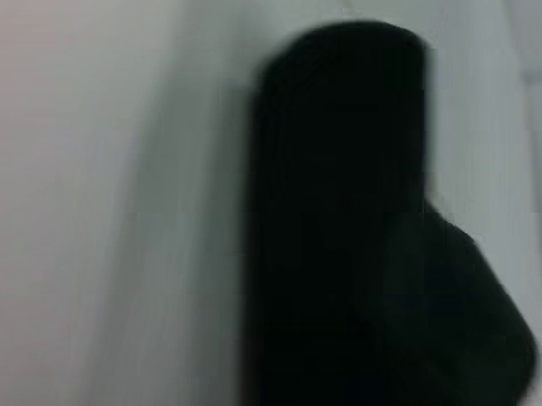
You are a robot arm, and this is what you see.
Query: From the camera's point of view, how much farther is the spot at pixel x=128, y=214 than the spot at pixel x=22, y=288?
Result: 1.3 in
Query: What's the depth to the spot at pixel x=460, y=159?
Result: 22.5 in
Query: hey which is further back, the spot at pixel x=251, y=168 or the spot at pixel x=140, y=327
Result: The spot at pixel x=251, y=168
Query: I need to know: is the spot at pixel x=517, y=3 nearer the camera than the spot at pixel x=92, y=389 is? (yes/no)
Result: No
